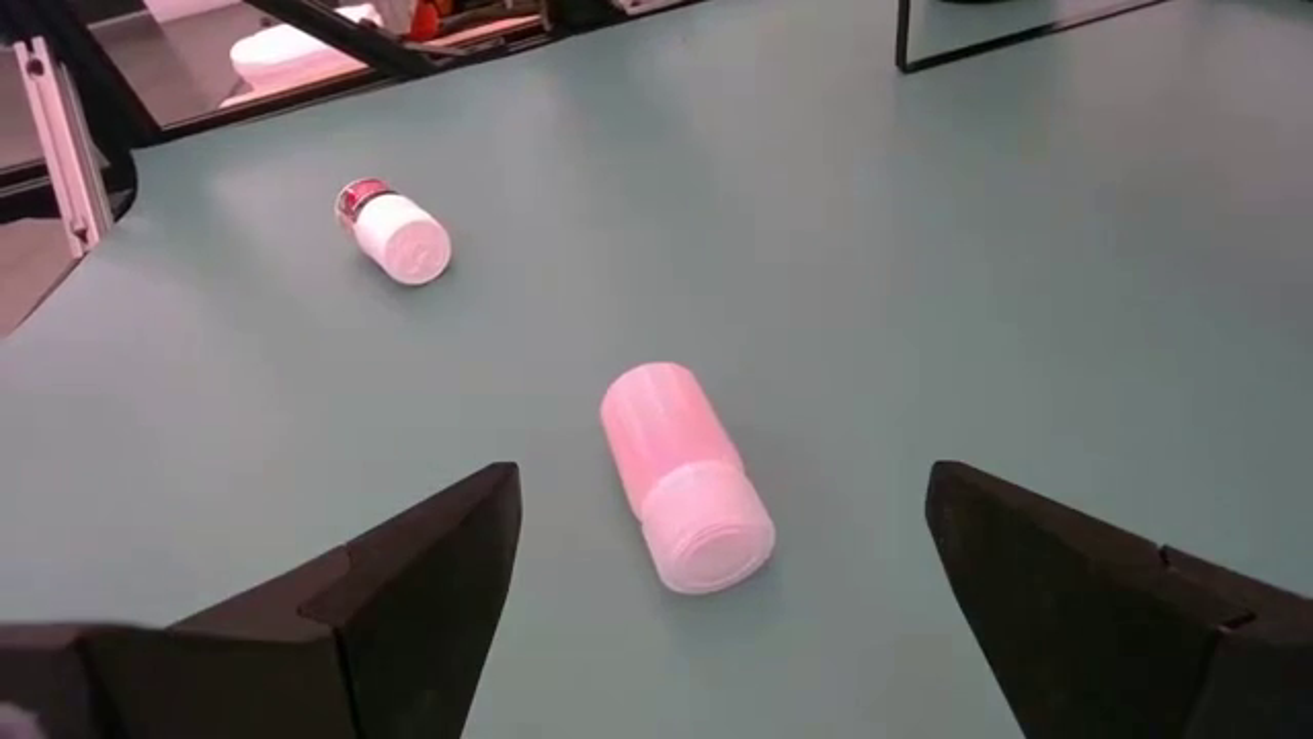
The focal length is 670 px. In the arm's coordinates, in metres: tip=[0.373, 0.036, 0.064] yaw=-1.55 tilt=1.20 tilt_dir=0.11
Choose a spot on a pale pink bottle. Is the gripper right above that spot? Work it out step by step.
Pale pink bottle: at (682, 477)
Spot straight below the gripper: (773, 681)
Offset right in the image ≈ -0.015 m
Offset up in the image ≈ 0.040 m
Image right, in the arm's axes = (cos(yaw), sin(yaw)) = (cos(-1.55), sin(-1.55)) = (0.021, -1.000)
Image up, in the arm's axes = (-sin(yaw), cos(yaw)) = (1.000, 0.021)
Move = offset right × image right + offset up × image up = -0.015 × (0.021, -1.000) + 0.040 × (1.000, 0.021) = (0.040, 0.016) m
Target = tip + move = (0.373, 0.036) + (0.040, 0.016) = (0.413, 0.052) m
Distance to move = √(0.040² + 0.016²) = 0.043 m
Lined up (within 0.02 m)? 0.043 ≥ 0.02, so no
